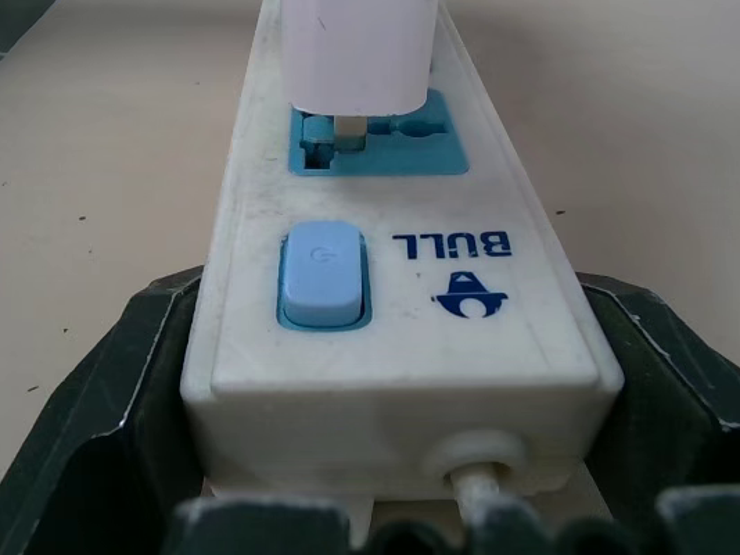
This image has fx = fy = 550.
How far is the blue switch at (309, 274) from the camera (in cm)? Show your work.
Actual size: about 1.0 cm
Opposite edges: (282, 274), (360, 274)
Apparent size = 360 - 282 = 78 px
Distance from the camera = focal length * actual size / apparent size = 550 * 1.0 / 78 = 7.1 cm
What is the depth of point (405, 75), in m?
0.08
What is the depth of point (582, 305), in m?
0.07
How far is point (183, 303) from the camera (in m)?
0.08
